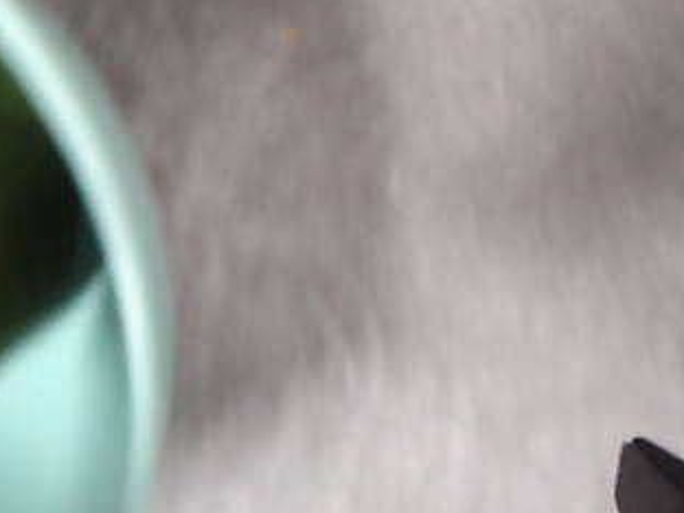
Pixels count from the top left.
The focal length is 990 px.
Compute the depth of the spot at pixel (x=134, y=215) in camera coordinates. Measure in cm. 12.9
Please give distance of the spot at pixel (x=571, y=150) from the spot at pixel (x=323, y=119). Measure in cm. 3.7
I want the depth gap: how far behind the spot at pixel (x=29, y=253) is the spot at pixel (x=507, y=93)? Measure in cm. 2.5
